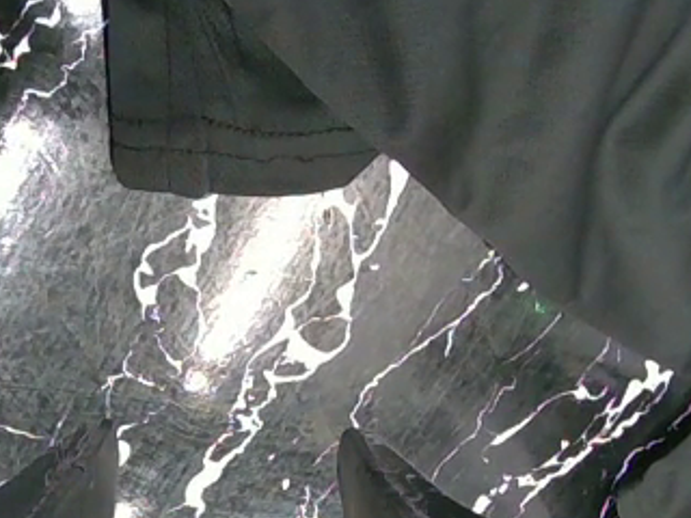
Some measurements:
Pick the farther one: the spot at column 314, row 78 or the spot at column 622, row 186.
the spot at column 622, row 186
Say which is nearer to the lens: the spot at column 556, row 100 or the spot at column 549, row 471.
the spot at column 556, row 100
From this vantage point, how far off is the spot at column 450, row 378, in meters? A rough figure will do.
approx. 0.29 m
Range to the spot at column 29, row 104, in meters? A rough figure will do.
approx. 0.19 m
